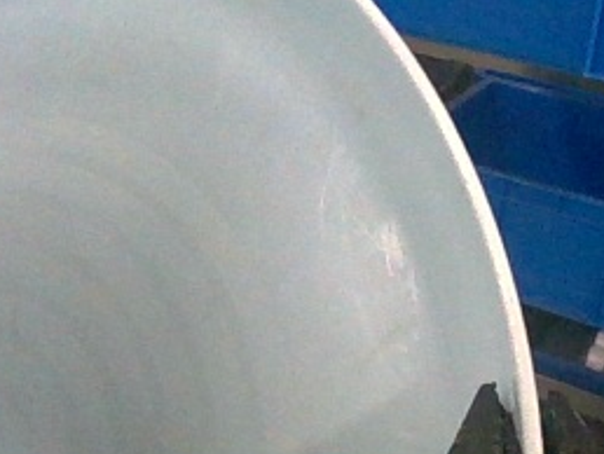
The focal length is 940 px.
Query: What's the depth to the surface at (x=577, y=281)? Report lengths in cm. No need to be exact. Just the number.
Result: 111
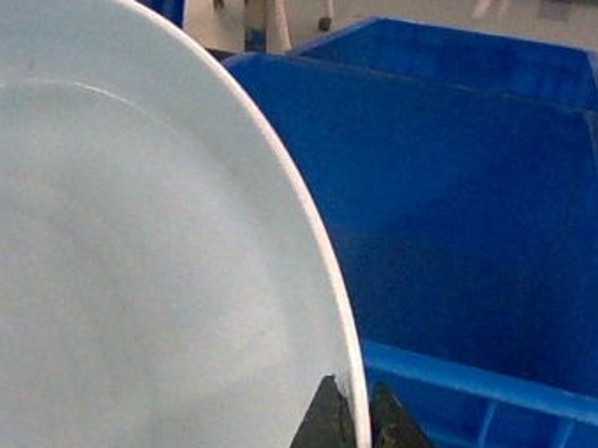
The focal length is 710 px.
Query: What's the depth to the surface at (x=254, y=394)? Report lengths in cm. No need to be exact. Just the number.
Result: 11
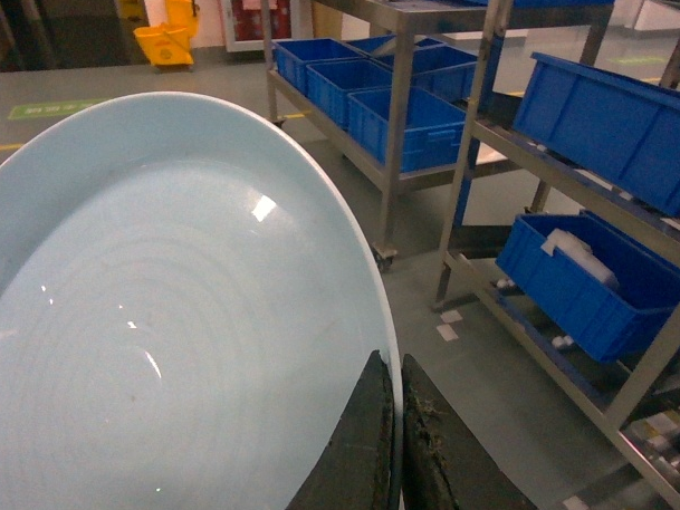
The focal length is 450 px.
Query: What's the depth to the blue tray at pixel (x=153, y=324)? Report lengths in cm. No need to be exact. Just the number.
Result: 14
